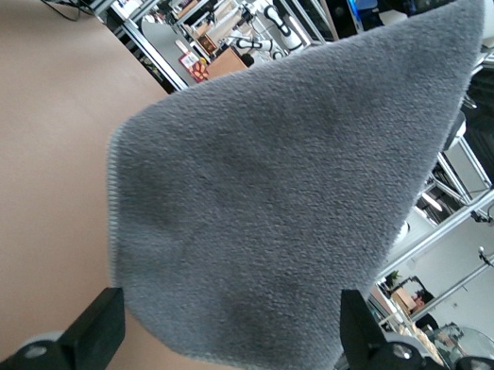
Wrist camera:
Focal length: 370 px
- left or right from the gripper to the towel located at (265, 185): Right.
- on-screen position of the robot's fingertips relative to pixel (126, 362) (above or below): Above.
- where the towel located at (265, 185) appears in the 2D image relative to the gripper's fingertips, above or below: Above.
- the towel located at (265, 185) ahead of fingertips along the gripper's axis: 3 centimeters.
